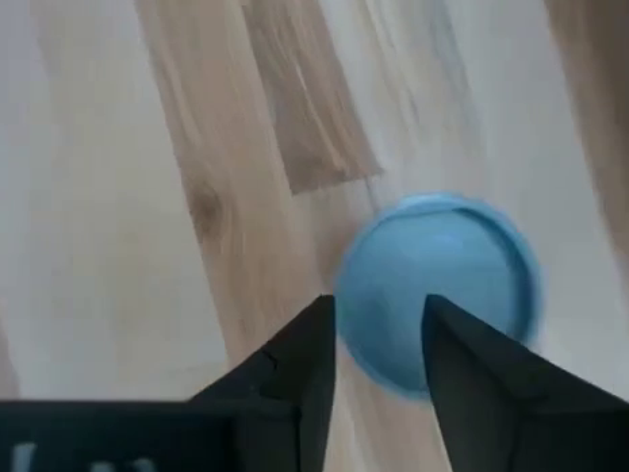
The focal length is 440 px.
### Between the surface at (x=570, y=43) and the surface at (x=157, y=219), what's the distance? In cm, please.
19.0cm

### what is distance of the surface at (x=157, y=219) to the camera
In cm, please.
Depth: 18.3cm.

### Taking depth into account, what's the distance between the surface at (x=593, y=433) and the surface at (x=254, y=57)? In cm, please.
Best guess: 17.6cm.

### Which is further off, the surface at (x=570, y=43) or the surface at (x=593, y=433)?
The surface at (x=570, y=43) is farther.

### How far does the surface at (x=351, y=126) sit from the surface at (x=152, y=42)? In cm, please.
About 8.8cm.

### Is the surface at (x=351, y=126) more than 30cm from where the picture was taken? Answer yes or no.
No

### What's the depth to the surface at (x=152, y=42)? In cm, please.
Maybe 18.3cm.

